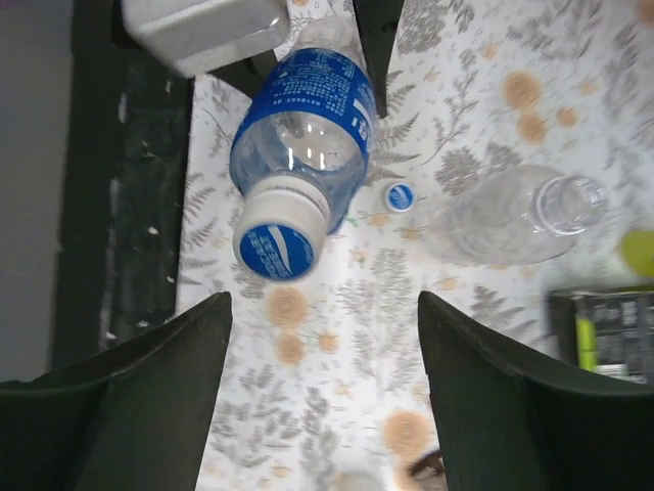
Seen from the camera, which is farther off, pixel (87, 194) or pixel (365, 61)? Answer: Pixel (87, 194), it's more distant.
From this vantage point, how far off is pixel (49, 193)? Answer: I'd say 403 millimetres.
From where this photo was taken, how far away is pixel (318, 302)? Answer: Maybe 399 millimetres.
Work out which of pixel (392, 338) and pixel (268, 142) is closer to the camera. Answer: pixel (268, 142)
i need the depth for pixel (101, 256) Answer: Pixel (101, 256) sits about 400 millimetres away.
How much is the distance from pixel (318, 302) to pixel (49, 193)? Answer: ~294 millimetres
